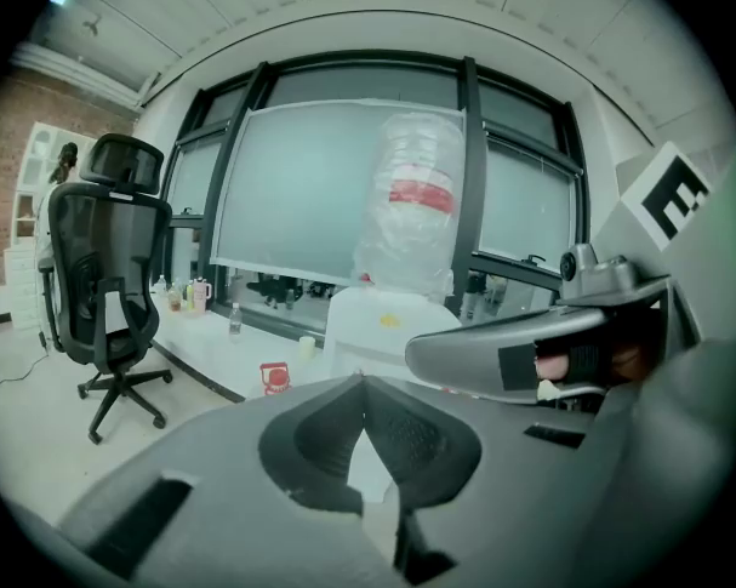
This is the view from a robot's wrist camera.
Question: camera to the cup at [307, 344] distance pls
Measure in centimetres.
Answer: 92.3 centimetres.

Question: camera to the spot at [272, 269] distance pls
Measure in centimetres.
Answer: 109.1 centimetres.

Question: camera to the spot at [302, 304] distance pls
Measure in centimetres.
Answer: 114.8 centimetres.

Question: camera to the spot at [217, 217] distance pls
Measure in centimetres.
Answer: 104.7 centimetres.

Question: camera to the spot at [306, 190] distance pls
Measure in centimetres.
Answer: 99.2 centimetres.

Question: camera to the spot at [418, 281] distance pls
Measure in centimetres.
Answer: 44.0 centimetres.

